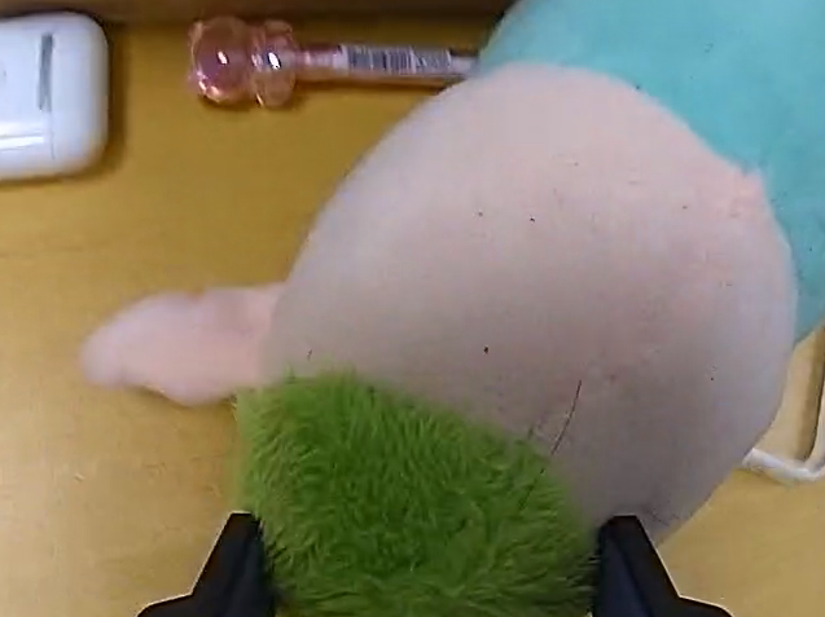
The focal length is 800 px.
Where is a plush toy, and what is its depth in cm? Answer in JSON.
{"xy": [531, 329], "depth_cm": 10.7}
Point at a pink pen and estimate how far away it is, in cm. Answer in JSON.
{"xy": [244, 61], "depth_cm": 16.2}
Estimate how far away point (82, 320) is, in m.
0.149
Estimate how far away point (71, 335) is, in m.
0.148
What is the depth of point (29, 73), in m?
0.144
